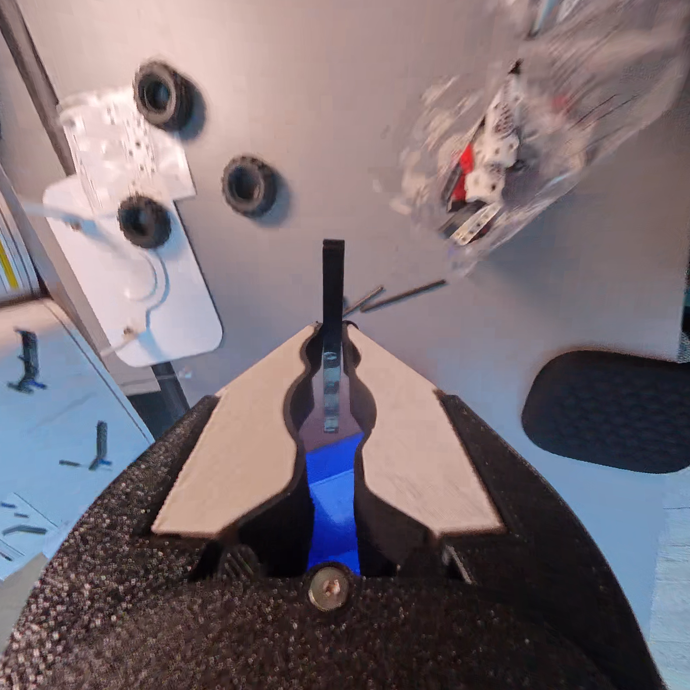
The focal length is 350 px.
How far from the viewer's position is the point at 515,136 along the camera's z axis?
10.54 inches

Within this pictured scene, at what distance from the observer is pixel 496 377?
40.3cm

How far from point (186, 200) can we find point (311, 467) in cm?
33.6

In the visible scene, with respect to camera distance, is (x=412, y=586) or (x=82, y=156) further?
(x=82, y=156)

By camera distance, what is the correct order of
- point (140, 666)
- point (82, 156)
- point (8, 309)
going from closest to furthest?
point (140, 666), point (8, 309), point (82, 156)

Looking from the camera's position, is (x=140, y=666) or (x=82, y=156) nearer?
(x=140, y=666)

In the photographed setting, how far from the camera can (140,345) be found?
466 mm

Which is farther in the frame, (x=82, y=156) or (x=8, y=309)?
(x=82, y=156)

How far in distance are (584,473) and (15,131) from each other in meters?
0.766

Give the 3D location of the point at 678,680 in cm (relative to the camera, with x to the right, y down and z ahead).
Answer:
(135.1, 136.8, 136.5)

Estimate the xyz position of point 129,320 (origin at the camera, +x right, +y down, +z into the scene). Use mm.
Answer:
(-278, -29, 453)

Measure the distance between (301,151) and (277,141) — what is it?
0.086 ft

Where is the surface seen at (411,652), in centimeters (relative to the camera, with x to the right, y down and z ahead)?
(0.9, 4.0, 4.3)

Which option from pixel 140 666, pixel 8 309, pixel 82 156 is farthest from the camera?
pixel 82 156

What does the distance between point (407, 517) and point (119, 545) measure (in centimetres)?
5.1

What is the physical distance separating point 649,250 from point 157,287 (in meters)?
0.520

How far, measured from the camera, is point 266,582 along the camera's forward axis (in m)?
0.050

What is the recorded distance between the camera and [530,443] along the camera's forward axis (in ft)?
1.382

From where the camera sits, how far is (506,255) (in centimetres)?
36.2

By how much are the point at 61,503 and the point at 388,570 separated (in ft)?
1.238

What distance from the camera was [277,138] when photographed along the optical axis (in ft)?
1.189

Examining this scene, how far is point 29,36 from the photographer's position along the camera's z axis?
14.53 inches

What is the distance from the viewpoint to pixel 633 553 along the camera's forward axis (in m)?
0.445
